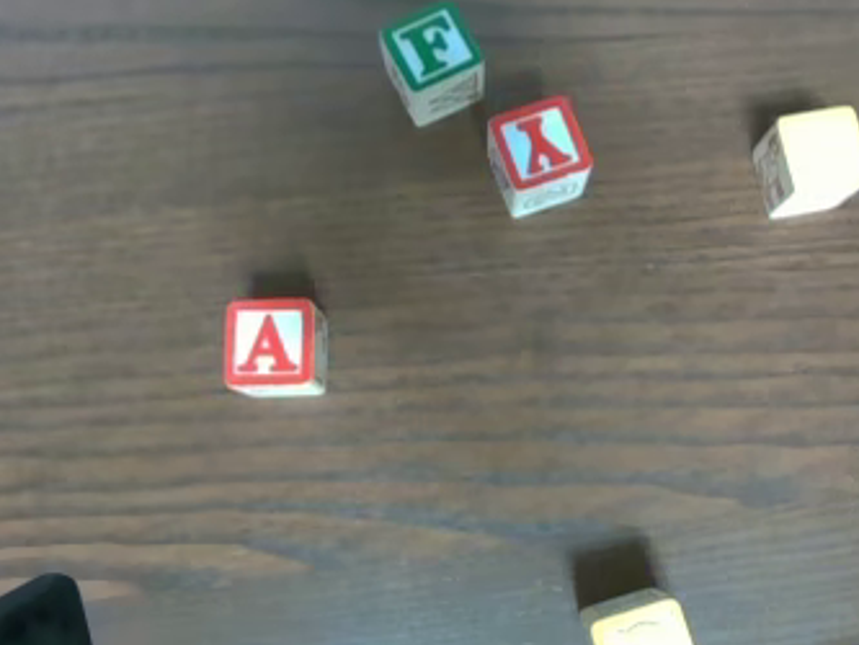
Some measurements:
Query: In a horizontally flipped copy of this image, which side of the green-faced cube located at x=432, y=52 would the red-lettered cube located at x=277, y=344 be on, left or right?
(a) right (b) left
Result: a
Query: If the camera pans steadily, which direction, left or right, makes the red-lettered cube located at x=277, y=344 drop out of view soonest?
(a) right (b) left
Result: a
